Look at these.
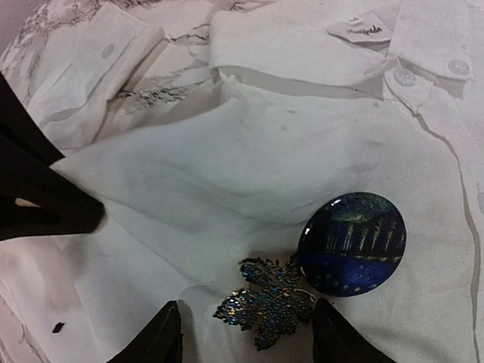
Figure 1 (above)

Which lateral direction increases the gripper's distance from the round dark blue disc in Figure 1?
Left.

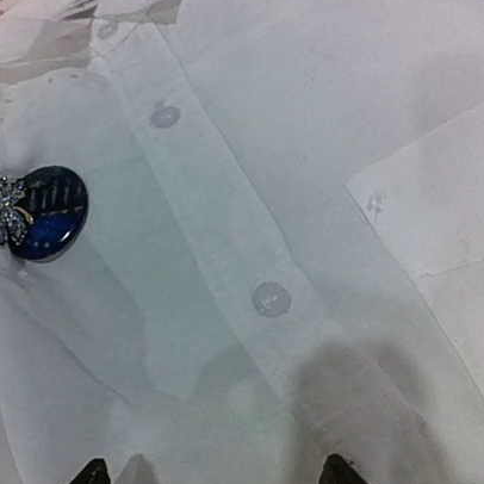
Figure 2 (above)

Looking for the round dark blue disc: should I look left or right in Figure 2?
Left.

